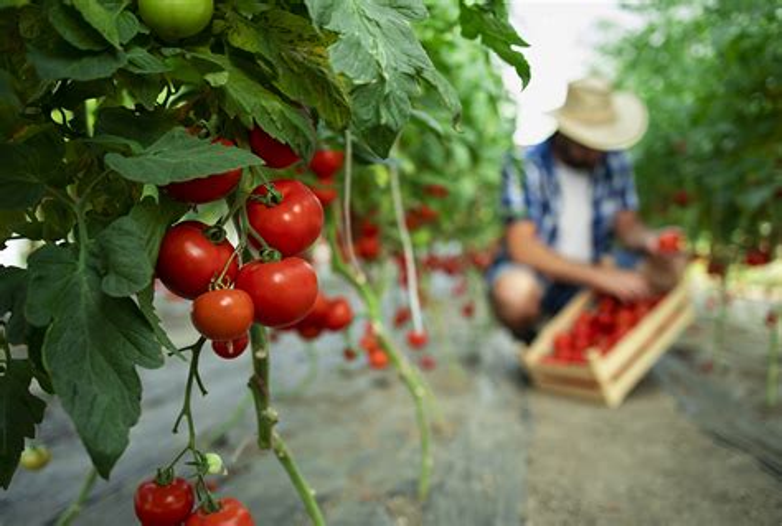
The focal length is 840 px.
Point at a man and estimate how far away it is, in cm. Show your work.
Pixel: (573, 211)
Endpoints: (527, 337), (609, 86)
Apparent span = √((609 - 527)² + (337 - 86)²) = 264 px
Real span ≈ 91.8 cm
Distance from the camera = focal length · real span / apparent span = 840 · 91.8 / 264 = 292.1 cm
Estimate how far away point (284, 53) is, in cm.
124.5
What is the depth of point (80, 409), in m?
1.138
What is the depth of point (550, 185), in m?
2.926
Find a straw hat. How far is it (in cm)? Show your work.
Pixel: (601, 116)
Endpoints: (560, 108), (645, 127)
Apparent span = √((645 - 560)² + (127 - 108)²) = 87 px
Real span ≈ 30.3 cm
Distance from the camera = focal length · real span / apparent span = 840 · 30.3 / 87 = 292.6 cm
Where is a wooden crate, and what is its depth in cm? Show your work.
Pixel: (617, 360)
Endpoints: (533, 381), (693, 317)
Apparent span = √((693 - 533)² + (381 - 317)²) = 172 px
Real span ≈ 51.9 cm
Distance from the camera = focal length · real span / apparent span = 840 · 51.9 / 172 = 253.5 cm
